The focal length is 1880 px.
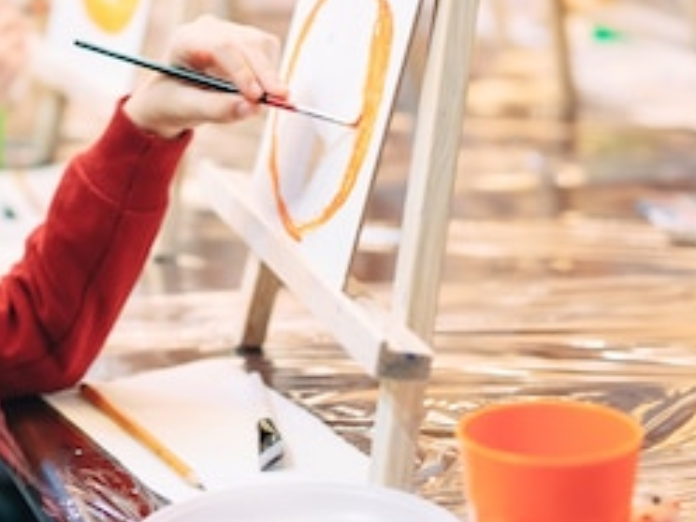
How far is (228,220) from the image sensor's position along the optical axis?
1.41 m

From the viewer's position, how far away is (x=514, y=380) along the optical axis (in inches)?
55.7

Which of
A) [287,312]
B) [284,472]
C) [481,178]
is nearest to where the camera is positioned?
[284,472]

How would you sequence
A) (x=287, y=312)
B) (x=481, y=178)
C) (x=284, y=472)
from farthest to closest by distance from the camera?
(x=481, y=178) > (x=287, y=312) > (x=284, y=472)

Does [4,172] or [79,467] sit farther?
[4,172]

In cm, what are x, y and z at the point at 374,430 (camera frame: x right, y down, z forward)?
(2, 11, 121)

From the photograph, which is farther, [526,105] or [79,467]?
[526,105]

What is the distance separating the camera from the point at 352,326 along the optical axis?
1177mm

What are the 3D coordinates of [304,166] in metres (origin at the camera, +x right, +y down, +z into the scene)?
(-0.03, -0.06, 1.30)

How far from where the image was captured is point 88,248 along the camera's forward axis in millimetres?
1356

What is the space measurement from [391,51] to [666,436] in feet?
1.08

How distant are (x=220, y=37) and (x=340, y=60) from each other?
99 mm

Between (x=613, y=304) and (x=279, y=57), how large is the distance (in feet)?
1.24

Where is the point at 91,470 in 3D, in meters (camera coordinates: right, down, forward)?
(-0.17, 0.14, 1.26)

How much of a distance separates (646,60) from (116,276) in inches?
52.0

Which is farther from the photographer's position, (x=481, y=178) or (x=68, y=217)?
(x=481, y=178)

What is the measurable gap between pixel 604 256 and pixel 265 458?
0.58 metres

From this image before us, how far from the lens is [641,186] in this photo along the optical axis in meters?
1.98

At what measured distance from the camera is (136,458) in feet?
4.18

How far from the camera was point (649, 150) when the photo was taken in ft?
6.98

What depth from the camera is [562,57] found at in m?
2.30

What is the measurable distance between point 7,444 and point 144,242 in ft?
0.58

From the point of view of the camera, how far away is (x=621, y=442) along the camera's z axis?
1.04m
